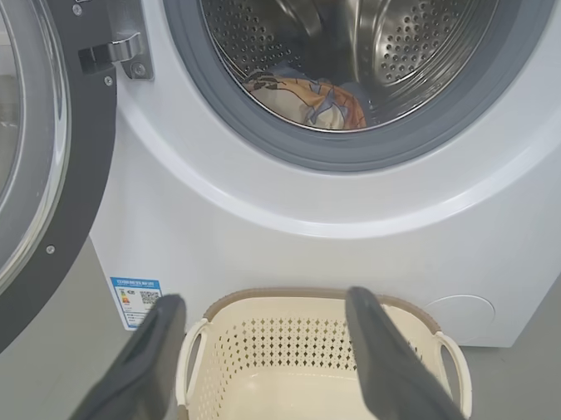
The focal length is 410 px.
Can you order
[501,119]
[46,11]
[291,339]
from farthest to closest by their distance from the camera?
1. [291,339]
2. [501,119]
3. [46,11]

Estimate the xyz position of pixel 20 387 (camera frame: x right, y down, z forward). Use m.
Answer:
(-0.341, 0.233, 0.511)

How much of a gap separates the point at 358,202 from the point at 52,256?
0.301 metres

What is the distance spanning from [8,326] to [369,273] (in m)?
0.366

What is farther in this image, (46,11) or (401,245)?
(401,245)

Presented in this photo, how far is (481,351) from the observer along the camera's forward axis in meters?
0.548

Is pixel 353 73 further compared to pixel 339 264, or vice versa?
pixel 353 73

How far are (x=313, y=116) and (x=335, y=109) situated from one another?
31 millimetres

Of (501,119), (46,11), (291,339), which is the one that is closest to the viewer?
(46,11)

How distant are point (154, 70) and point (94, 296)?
16.69 inches

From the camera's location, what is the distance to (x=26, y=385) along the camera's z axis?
0.513 meters

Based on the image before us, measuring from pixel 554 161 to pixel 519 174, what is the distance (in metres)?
0.032

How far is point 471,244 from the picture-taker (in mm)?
447

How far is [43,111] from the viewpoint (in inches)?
10.73

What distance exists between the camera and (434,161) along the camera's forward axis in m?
0.413

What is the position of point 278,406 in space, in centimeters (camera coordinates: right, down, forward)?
(-0.2, 25.3, 50.9)

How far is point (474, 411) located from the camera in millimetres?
480

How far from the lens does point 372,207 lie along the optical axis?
0.447m

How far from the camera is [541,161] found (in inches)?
15.10

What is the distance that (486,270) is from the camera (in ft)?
1.530

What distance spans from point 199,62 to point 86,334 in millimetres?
439

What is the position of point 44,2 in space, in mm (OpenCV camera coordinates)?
(-151, -133, 258)

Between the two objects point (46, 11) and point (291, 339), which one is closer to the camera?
point (46, 11)
